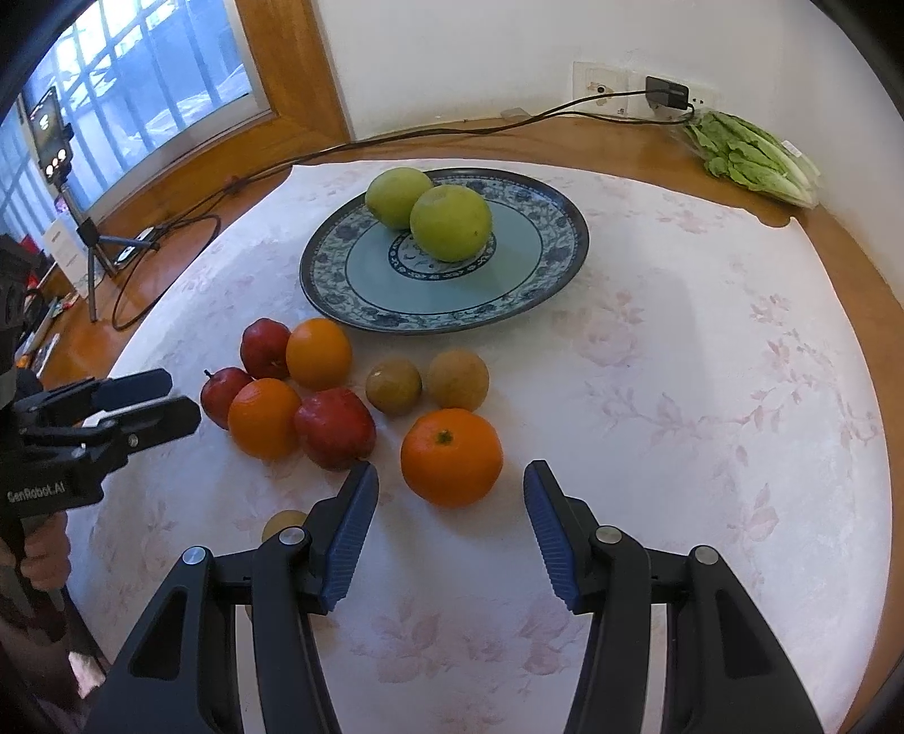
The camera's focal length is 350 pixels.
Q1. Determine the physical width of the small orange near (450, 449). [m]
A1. about 0.035 meters

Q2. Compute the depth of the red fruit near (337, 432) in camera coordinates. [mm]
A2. about 123 millimeters

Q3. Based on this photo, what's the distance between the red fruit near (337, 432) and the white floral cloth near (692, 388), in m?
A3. about 0.159 meters

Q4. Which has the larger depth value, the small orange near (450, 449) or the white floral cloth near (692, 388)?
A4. the white floral cloth

